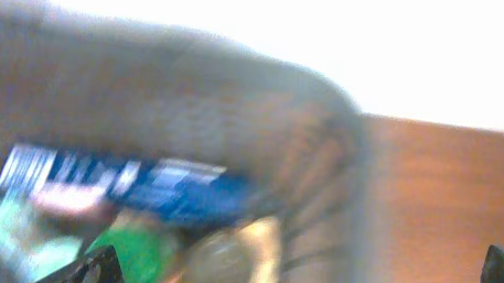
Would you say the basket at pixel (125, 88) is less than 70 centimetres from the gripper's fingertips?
Yes
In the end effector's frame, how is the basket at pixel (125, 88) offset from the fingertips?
Left 16.6 centimetres, down 2.7 centimetres, forward 24.1 centimetres
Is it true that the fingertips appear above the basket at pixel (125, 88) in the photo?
No
